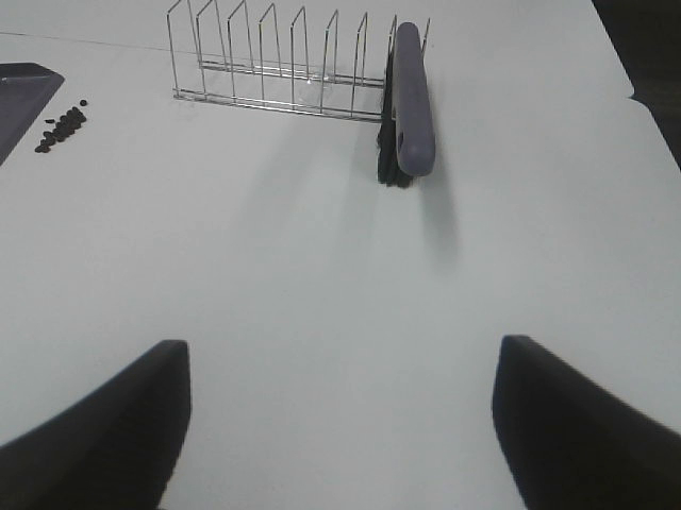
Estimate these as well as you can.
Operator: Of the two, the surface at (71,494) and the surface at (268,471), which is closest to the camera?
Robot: The surface at (71,494) is closer to the camera.
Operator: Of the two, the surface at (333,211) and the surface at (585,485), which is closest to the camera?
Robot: The surface at (585,485) is closer to the camera.
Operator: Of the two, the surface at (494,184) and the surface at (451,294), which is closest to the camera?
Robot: The surface at (451,294) is closer to the camera.
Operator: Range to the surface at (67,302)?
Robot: Its depth is about 44.3 cm.
